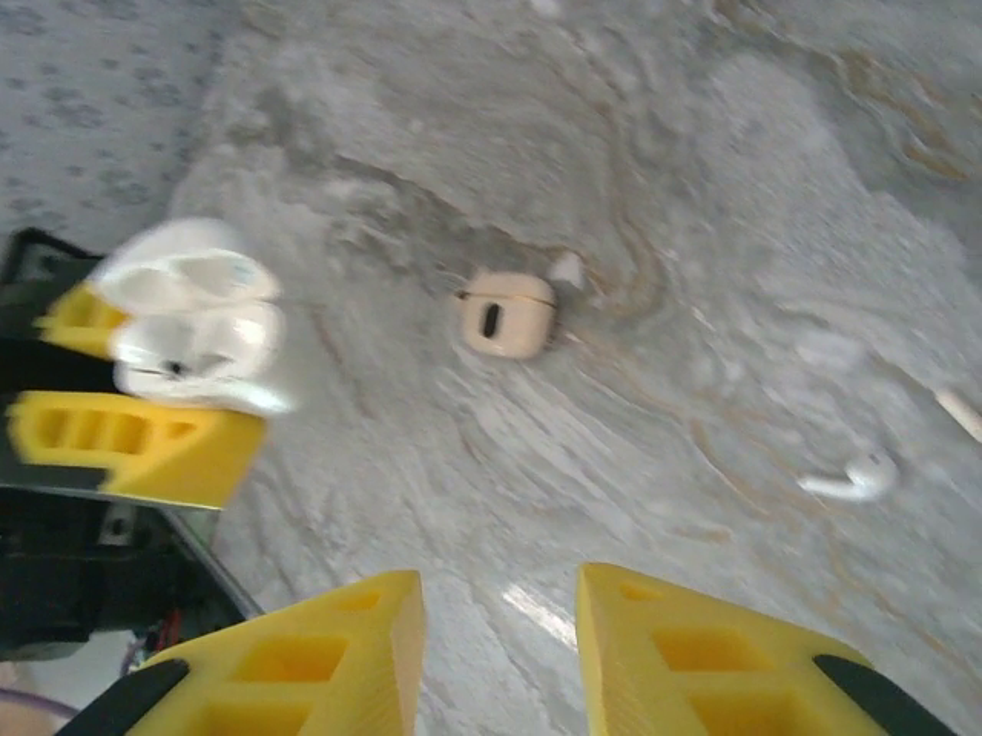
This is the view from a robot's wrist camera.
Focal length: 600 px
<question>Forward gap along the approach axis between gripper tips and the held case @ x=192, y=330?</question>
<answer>65 millimetres</answer>
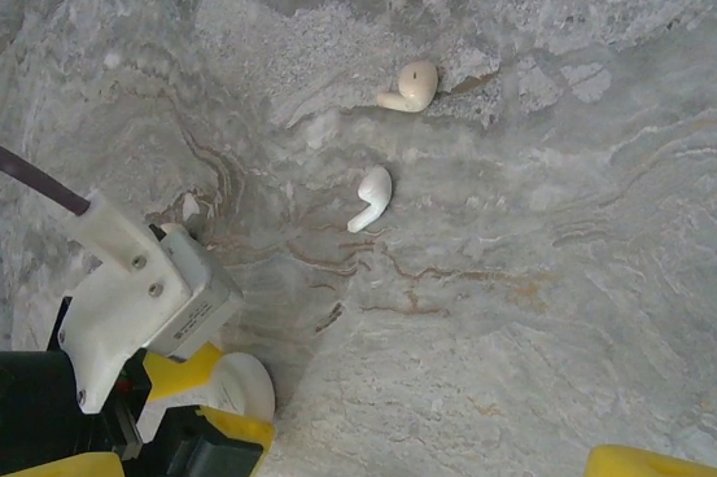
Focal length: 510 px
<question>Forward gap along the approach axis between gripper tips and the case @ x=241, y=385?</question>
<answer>158 millimetres</answer>
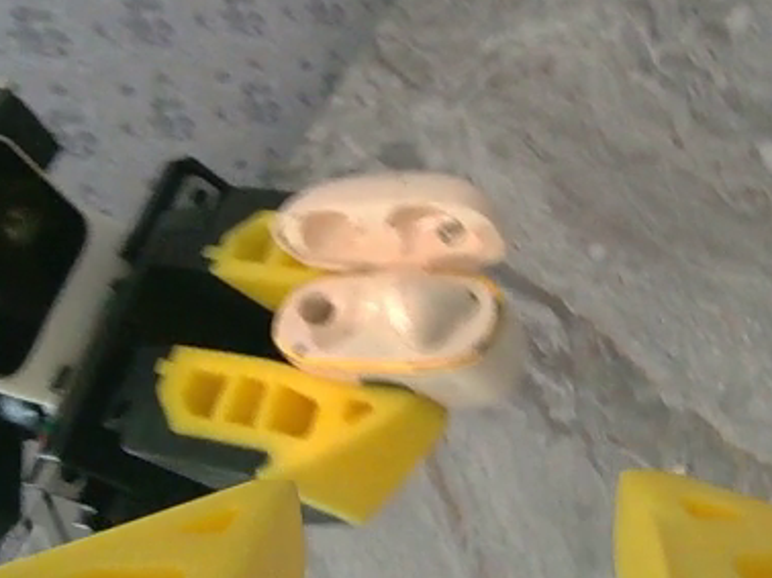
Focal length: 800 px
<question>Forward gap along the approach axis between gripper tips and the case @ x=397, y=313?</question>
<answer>65 millimetres</answer>
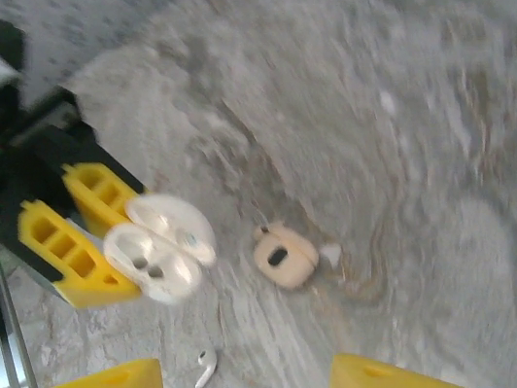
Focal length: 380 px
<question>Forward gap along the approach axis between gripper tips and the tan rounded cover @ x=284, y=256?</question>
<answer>209 millimetres</answer>
